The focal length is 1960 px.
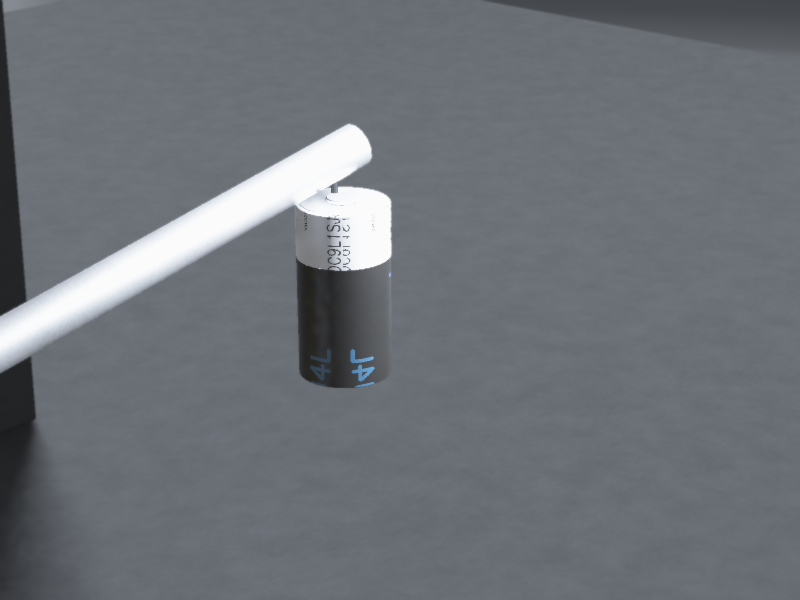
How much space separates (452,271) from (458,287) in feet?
0.299

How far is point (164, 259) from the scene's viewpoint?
0.496m

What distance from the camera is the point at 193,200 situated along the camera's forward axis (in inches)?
169.00

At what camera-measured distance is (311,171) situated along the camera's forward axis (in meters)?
0.521

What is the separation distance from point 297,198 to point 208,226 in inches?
1.13

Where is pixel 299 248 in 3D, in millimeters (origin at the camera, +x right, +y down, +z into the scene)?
(-27, -14, 531)

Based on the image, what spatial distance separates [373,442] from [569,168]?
154.4 cm

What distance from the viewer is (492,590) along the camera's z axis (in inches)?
104.72

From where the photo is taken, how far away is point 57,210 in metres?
4.234

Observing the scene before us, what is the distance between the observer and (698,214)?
13.692 feet

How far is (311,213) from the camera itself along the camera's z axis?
1.717 feet

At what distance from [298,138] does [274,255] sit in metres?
0.852

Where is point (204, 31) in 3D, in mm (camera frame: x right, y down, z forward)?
(-581, -799, 5833)

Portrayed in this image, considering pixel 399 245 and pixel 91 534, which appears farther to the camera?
pixel 399 245

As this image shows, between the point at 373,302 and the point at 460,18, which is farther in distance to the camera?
the point at 460,18

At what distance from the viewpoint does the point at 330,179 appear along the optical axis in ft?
1.725

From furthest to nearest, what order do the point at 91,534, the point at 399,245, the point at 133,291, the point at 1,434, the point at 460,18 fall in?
the point at 460,18 → the point at 399,245 → the point at 1,434 → the point at 91,534 → the point at 133,291
